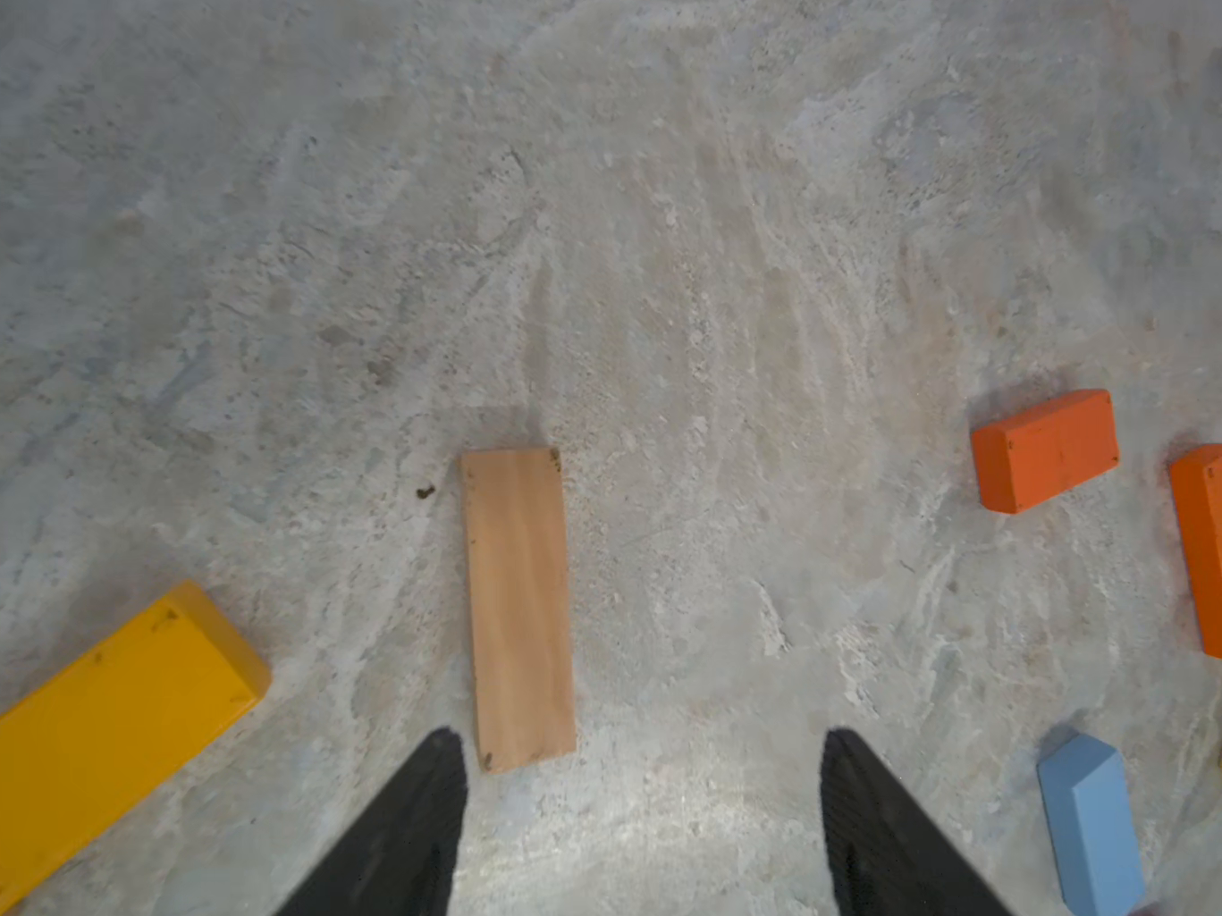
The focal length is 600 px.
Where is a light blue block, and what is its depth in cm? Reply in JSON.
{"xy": [1084, 792], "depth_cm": 23.1}
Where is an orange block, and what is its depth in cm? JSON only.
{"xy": [1043, 449], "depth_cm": 22.2}
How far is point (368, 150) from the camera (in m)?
0.151
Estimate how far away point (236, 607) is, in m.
0.140
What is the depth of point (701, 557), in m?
0.186
